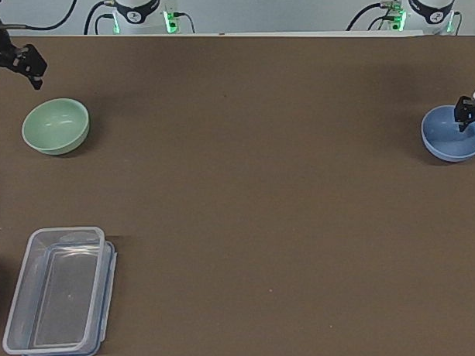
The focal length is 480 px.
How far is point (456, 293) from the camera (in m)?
0.868
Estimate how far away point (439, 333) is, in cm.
82.8
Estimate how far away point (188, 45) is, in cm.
122.5
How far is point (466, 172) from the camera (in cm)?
101.8
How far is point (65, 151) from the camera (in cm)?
99.9
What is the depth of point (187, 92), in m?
1.135
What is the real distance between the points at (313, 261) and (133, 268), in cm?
33.5
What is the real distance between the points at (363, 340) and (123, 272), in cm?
44.9
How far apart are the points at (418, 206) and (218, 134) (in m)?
0.456
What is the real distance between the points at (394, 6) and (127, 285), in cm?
106.1
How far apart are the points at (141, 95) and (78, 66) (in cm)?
19.0
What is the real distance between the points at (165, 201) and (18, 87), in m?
0.488
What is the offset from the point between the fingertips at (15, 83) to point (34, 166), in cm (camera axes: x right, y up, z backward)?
-1.8, -16.4, -10.3
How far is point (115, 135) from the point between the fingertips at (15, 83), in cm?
22.8
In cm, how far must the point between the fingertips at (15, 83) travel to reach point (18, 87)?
25.6
